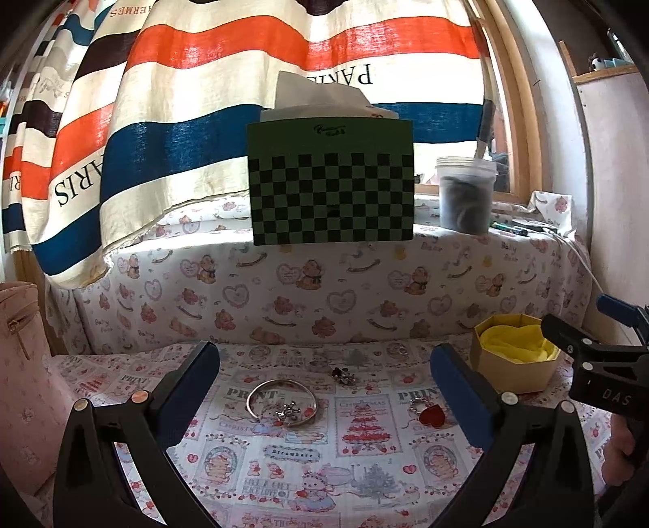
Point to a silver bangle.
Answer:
[282, 402]

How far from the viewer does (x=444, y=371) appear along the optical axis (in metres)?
0.09

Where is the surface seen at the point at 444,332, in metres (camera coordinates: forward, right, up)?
(0.317, 0.173, -0.087)

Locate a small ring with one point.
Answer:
(400, 349)

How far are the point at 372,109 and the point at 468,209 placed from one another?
17.9 centimetres

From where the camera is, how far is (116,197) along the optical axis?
162mm

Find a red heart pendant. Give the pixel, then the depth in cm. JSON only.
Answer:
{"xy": [431, 415], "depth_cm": 18.8}

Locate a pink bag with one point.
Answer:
(20, 365)

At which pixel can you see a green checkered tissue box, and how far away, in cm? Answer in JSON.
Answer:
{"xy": [331, 182], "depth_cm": 23.7}

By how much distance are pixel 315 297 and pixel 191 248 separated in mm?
170

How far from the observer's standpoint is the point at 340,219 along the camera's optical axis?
0.25 metres

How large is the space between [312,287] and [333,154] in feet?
0.50

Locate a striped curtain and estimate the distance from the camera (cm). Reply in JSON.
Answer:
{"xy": [162, 122], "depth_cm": 19.7}

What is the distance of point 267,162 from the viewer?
0.23 m

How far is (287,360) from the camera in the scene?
0.28 metres

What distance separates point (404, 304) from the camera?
304mm

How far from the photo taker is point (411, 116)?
0.955 feet

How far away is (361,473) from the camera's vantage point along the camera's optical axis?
0.14m

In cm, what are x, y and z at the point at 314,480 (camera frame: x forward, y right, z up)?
(13.3, -0.6, -15.1)

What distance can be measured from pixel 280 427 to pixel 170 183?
0.919 ft

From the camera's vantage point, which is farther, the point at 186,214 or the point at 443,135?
the point at 186,214

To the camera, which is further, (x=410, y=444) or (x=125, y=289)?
(x=125, y=289)

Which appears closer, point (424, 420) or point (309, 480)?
point (309, 480)
